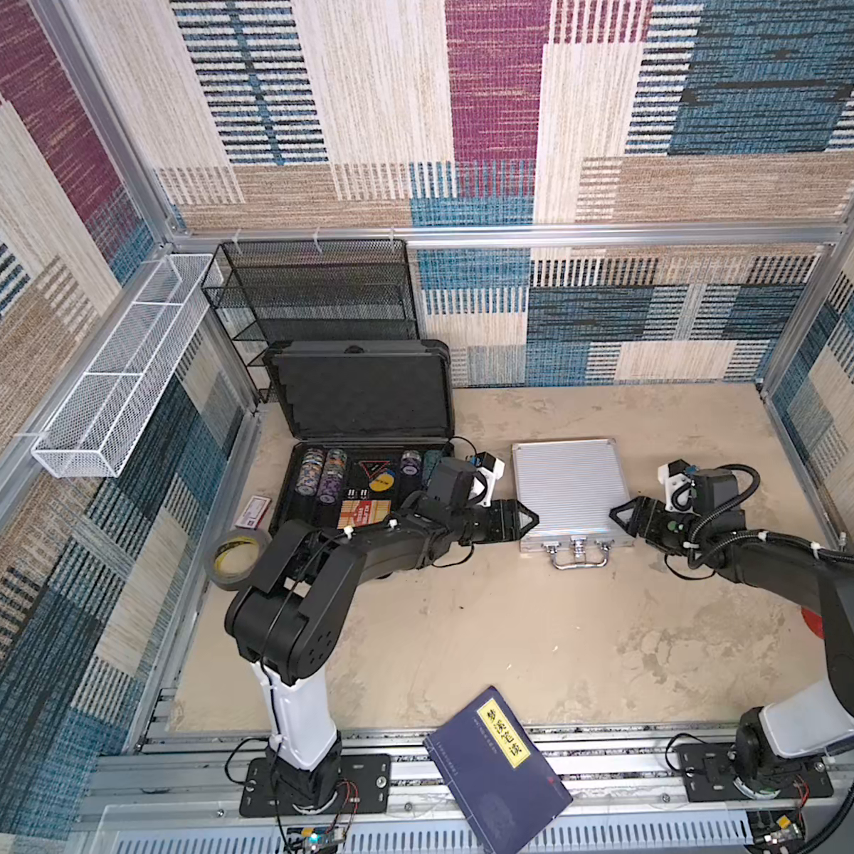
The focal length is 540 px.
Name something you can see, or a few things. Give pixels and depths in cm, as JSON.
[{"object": "large black poker case", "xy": [366, 424], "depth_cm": 106.9}, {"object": "multicolour poker chip row", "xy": [321, 470], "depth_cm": 105.2}, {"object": "dark blue book", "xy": [494, 774], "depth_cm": 75.6}, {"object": "red triangle card", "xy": [372, 467], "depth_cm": 107.5}, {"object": "black wire shelf rack", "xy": [261, 297], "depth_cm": 107.6}, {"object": "green poker chip row", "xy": [432, 463], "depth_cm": 105.4}]
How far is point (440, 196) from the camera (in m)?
0.922
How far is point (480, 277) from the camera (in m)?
1.053
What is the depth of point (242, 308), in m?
1.088
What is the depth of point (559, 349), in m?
1.196
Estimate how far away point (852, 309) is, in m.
0.978
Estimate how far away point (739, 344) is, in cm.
118.4
